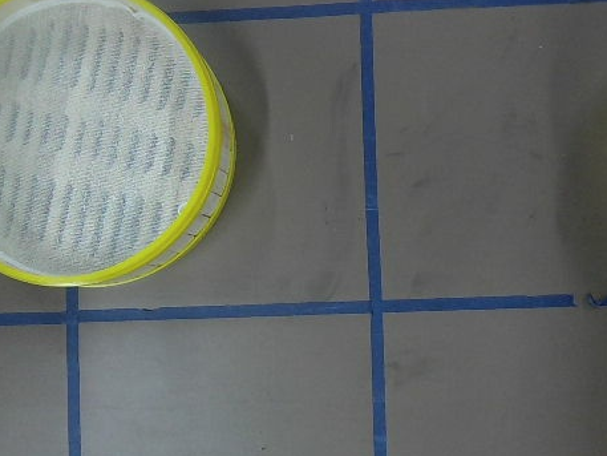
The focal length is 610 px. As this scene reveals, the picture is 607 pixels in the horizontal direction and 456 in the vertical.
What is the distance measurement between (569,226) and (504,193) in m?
0.057

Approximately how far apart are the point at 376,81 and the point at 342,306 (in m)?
0.180

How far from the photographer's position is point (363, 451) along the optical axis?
1.553ft

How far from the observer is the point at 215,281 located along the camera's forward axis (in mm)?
490

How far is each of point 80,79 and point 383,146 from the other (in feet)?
0.777

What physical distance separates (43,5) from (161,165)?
14.3cm

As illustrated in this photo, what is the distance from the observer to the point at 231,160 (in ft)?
1.564

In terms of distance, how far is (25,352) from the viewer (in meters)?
0.497

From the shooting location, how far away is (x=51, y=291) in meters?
0.498

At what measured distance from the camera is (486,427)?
1.535 ft

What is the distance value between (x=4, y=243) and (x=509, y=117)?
397mm

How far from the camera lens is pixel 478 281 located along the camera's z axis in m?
0.476

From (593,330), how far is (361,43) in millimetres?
289

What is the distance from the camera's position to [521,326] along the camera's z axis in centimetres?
47.1

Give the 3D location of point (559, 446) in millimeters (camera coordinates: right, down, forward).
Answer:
(199, 169, 463)

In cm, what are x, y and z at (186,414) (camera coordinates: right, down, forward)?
(-9.3, 14.8, 48.5)

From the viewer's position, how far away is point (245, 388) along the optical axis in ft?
1.585

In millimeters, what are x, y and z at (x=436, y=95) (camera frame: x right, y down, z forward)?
(105, -105, 487)
